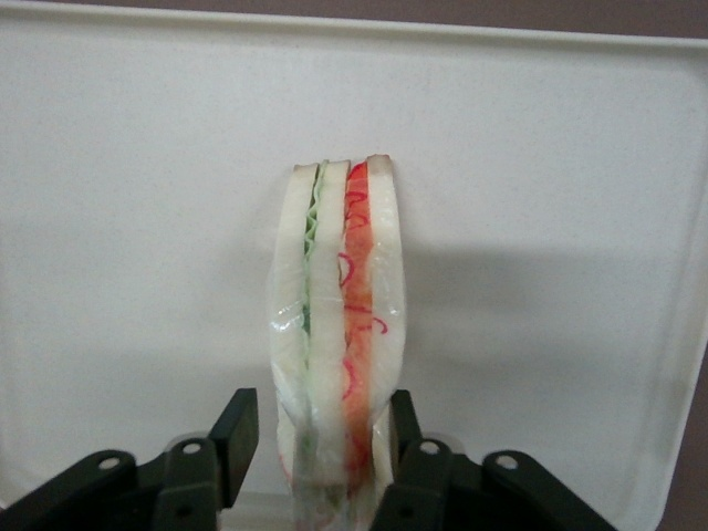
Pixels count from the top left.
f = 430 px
How far sideways must you move the gripper to be aligned with the cream-beige rectangular tray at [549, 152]? [cm] Roughly is fine.
10 cm right
How far is the cream-beige rectangular tray beyond where the jaws currently end, along the gripper axis? [cm] Roughly is fine.
5 cm
End effector frame, image vertical: up or down toward the cream-beige rectangular tray?
up
